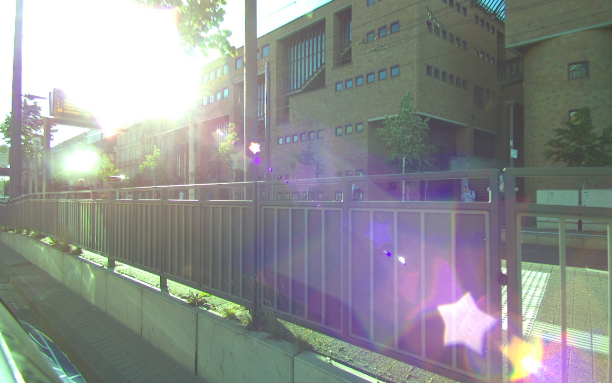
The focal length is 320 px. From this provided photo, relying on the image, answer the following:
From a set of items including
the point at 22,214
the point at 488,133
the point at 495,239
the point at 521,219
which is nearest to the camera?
the point at 22,214

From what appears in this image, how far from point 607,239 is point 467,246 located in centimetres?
336

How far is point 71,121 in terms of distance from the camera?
25.2ft

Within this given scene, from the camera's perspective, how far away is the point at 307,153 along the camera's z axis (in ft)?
102

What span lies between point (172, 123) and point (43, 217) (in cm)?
5280

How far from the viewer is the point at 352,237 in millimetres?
10923

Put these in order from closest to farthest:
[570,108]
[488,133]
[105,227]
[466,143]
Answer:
[105,227] < [570,108] < [466,143] < [488,133]

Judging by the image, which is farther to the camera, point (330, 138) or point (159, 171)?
point (330, 138)

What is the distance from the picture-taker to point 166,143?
55826 millimetres

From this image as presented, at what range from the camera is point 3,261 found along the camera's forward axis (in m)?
6.93

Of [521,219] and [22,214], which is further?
[521,219]

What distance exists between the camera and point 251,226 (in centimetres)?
1581

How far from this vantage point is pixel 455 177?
3275 centimetres

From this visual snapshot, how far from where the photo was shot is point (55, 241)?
5.82 m

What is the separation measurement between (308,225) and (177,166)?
41.8 metres

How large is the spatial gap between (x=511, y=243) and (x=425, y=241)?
2.37 m

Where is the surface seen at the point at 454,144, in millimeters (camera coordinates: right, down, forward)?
(15633, -4544, 32451)

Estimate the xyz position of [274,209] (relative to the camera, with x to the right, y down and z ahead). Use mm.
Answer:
(-1698, 1151, 20162)

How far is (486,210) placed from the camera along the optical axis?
12.6 meters

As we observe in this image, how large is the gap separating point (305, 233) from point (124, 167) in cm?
6920

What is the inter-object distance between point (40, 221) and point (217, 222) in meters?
11.9

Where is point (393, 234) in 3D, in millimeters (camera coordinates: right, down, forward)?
(3451, 1591, 11874)
